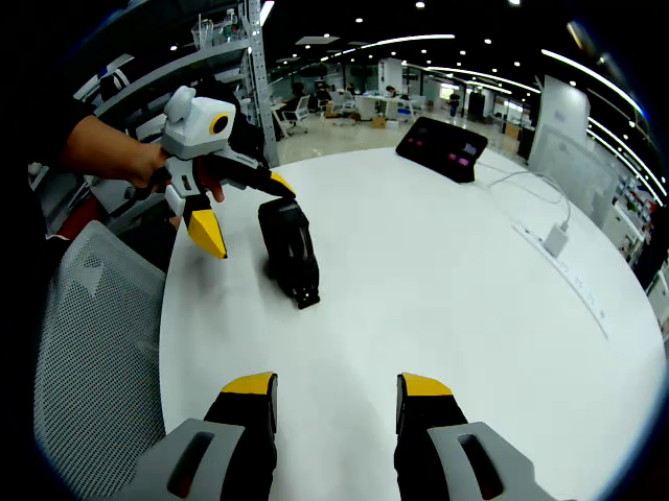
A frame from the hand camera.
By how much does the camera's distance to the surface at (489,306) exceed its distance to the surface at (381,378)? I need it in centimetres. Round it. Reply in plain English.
The surface at (489,306) sits deeper in the scene than the surface at (381,378), by 4 cm.

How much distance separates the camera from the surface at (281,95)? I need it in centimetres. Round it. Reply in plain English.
The depth of the surface at (281,95) is 384 cm.

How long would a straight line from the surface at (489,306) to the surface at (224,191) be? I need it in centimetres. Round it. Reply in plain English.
The distance from the surface at (489,306) to the surface at (224,191) is 53 cm.

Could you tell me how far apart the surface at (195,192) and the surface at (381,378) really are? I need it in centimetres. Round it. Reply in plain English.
The distance from the surface at (195,192) to the surface at (381,378) is 23 cm.

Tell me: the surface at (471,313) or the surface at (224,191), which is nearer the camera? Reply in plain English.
For the surface at (471,313) versus the surface at (224,191), closer to the camera is the surface at (471,313).

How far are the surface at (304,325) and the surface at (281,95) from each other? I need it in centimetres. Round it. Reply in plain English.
Between the surface at (304,325) and the surface at (281,95), the distance is 553 cm.

